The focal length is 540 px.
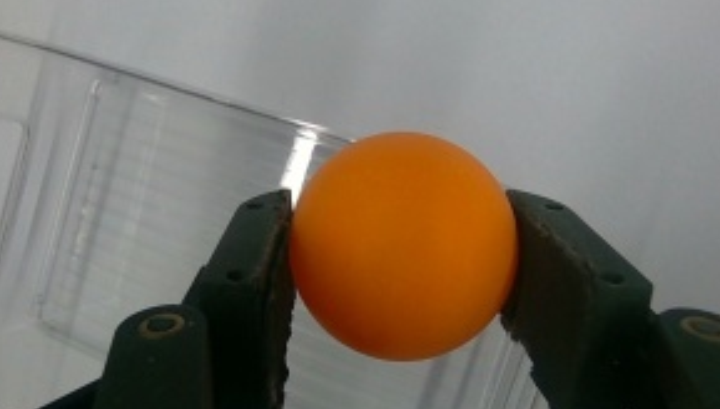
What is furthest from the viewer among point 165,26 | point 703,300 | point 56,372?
point 56,372

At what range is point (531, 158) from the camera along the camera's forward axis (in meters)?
0.239

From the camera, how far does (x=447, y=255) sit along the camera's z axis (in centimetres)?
7.2

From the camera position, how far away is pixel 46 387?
12.09 inches

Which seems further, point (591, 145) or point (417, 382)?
point (417, 382)

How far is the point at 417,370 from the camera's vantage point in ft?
0.834

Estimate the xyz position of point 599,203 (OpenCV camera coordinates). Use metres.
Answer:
(0.102, -0.001, 0.233)

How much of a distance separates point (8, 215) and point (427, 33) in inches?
10.22

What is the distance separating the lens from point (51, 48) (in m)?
0.298

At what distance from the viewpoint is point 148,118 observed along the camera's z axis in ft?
0.935

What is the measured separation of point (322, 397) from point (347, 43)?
0.567ft

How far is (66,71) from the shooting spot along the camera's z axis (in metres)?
0.298

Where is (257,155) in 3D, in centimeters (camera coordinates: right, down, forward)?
(-5.1, -2.4, 27.0)

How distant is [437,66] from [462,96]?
0.018 m

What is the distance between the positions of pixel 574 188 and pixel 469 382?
9.9 cm

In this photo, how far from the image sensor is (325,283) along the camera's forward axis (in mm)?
75

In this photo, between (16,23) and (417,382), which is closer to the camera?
(417,382)
